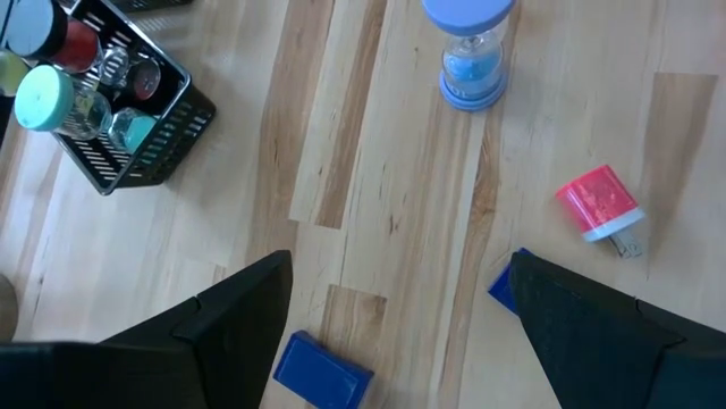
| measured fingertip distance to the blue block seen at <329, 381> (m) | 0.167 |
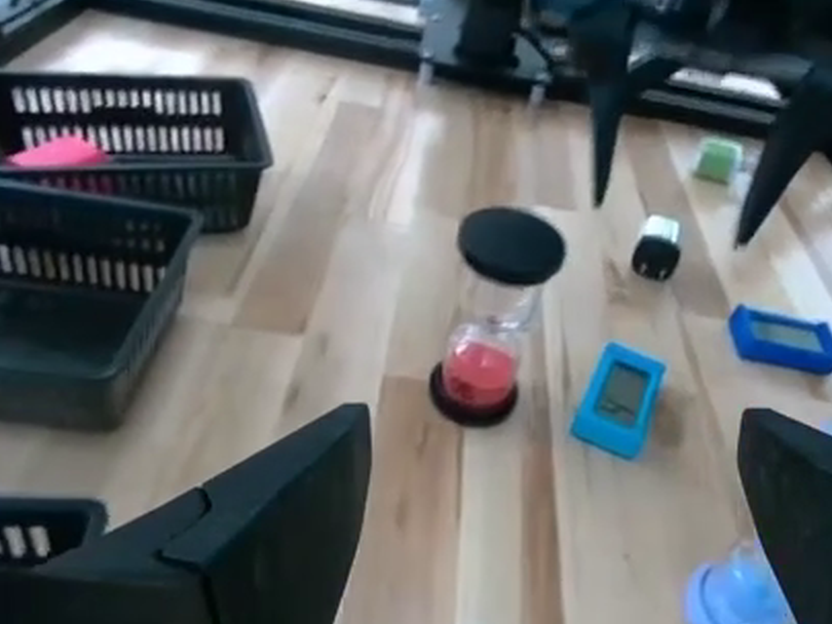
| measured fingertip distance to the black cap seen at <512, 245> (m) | 0.178 |
